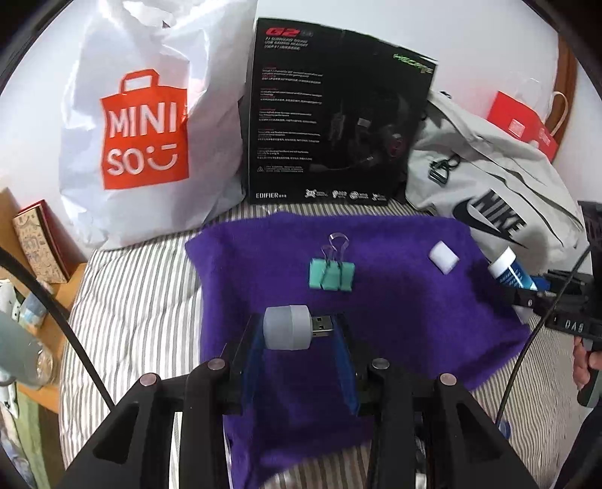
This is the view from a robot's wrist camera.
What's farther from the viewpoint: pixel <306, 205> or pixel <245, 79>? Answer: Ranking pixel <306, 205> and pixel <245, 79> by depth, the farther comes out as pixel <306, 205>.
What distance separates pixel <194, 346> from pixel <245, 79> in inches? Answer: Pixel <194, 346> and pixel <245, 79> are 10.1 in apart.
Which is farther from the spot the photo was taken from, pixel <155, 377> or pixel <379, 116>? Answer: Between pixel <155, 377> and pixel <379, 116>, the object deeper in the scene is pixel <379, 116>.
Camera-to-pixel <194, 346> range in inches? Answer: From the lens, pixel <194, 346> is about 7.0 in away.
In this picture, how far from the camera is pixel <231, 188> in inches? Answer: Pixel <231, 188> lies at roughly 10.3 in from the camera.
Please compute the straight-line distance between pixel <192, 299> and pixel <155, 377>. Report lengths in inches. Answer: A string stretched from pixel <192, 299> to pixel <155, 377> would measure 5.9 in.
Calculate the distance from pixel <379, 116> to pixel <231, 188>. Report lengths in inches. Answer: The distance from pixel <379, 116> to pixel <231, 188> is 7.8 in.
